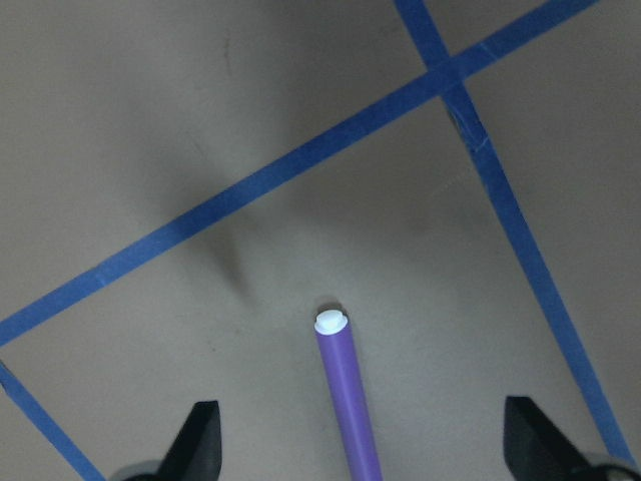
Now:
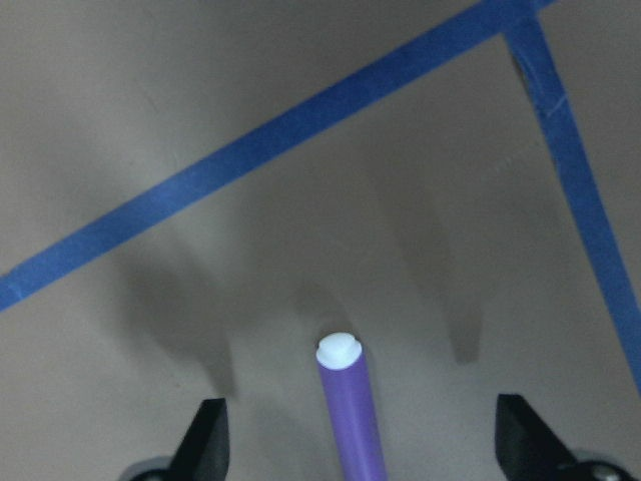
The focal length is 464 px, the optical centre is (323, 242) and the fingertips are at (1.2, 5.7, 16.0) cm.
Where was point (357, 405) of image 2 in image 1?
[345, 363]
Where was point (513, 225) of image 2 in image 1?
[456, 228]
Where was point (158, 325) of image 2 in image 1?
[202, 305]
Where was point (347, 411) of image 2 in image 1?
[337, 367]
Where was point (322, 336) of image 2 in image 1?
[318, 312]
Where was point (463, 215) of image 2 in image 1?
[419, 221]
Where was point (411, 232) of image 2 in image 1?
[382, 234]
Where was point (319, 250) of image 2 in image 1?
[316, 248]
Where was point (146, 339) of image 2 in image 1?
[192, 316]
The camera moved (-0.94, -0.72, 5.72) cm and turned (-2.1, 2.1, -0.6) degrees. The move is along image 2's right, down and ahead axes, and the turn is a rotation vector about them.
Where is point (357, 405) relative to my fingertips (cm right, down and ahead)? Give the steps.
Match in image 1: (345, 363)
Lens distortion: small
Without the rotation = (345, 363) rotated by (2.1, -2.1, 0.6) degrees = (327, 345)
Disparity in y = 345 - 405 = -60 px
Pixels from centre = 345 - 242 = 103 px
Depth = (focal length × move down - pixels from centre × move ahead) / disparity = (464 × (-0.72) - 103 × 5.72) / (-60) = (-334.08 - 589.16) / (-60) = -923.24 / (-60) = 15.4 cm
Right of the camera = (x - centre x) × depth / focal length = (357 - 323) × 15.4 / 464 = 1.1 cm
Down from the camera = (y - centre y) × depth / focal length = (405 - 242) × 15.4 / 464 = 5.4 cm
From the fingertips = (right, down, depth) - fingertips = (1.1, 5.4, 15.4) - (1.2, 5.7, 16.0) = (-0.1, -0.3, -0.6) cm
Is that point where the fingertips would close? yes
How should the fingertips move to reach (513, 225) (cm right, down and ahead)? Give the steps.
Match in image 1: (456, 228)
Lens distortion: small
Without the rotation = (456, 228) rotated by (2.1, -2.1, 0.6) degrees = (438, 212)
Disparity in x = 438 - 513 = -75 px
Pixels from centre = 438 - 323 = 115 px
Depth = (focal length × move right - pixels from centre × move ahead) / disparity = (464 × (-0.94) - 115 × 5.72) / (-75) = (-436.16 - 657.8) / (-75) = -1093.96 / (-75) = 14.6 cm
Right of the camera = (x - centre x) × depth / focal length = (513 - 323) × 14.6 / 464 = 6.0 cm
Down from the camera = (y - centre y) × depth / focal length = (225 - 242) × 14.6 / 464 = -0.5 cm
From the fingertips = (right, down, depth) - fingertips = (6.0, -0.5, 14.6) - (1.2, 5.7, 16.0) = (4.8, -6.2, -1.4) cm
Is that point where the fingertips would close? no
